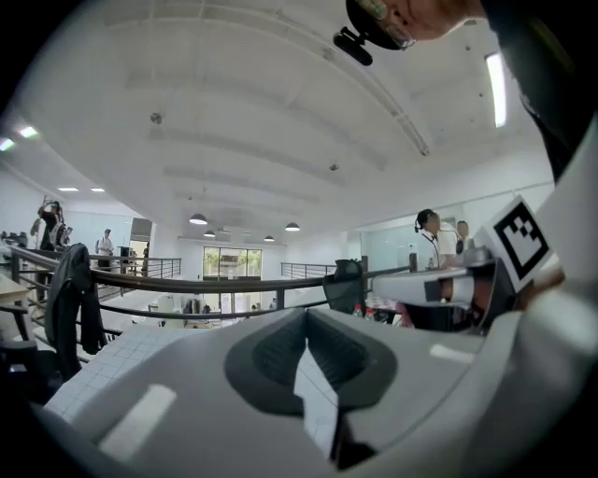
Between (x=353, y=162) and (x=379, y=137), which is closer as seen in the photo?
(x=379, y=137)

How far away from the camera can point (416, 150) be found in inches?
90.96

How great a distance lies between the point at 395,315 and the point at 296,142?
3.279 m

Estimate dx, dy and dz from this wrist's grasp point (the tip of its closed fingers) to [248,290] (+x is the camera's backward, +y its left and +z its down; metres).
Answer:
(-0.825, 0.391, 0.319)

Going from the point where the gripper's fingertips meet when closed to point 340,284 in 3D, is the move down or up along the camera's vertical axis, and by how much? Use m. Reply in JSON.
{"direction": "down", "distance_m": 0.320}

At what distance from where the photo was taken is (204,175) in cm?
326.8

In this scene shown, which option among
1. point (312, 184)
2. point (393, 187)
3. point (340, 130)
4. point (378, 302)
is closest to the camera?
point (378, 302)

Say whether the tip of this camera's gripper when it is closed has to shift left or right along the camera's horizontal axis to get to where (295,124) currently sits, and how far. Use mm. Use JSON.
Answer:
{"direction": "left", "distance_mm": 120}

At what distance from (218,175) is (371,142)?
391.6 centimetres

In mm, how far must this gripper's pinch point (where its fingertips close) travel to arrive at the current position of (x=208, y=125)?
3313

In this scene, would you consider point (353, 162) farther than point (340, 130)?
Yes

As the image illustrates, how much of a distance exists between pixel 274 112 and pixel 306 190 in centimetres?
279.8

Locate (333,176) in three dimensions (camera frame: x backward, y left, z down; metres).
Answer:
(-3.867, -0.915, -1.813)

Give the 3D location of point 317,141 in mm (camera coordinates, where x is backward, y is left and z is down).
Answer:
(-2608, -324, -2053)

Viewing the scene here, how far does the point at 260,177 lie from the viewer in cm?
373.6

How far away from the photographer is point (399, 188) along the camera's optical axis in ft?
9.405

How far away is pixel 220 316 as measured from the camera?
2.596 ft

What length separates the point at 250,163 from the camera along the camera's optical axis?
3.154 metres

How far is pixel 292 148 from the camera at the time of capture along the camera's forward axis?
9.243 feet

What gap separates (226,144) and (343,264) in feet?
10.656

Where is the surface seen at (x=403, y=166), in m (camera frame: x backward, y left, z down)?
(-2.760, -2.456, -1.755)

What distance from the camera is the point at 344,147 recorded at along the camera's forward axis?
270.5 cm

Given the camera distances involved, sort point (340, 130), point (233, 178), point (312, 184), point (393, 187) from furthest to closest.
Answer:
point (312, 184) > point (233, 178) > point (393, 187) > point (340, 130)

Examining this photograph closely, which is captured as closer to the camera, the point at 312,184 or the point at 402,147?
the point at 402,147

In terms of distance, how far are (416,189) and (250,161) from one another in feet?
12.813

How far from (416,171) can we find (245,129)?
3.752m

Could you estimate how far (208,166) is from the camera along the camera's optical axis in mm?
2987
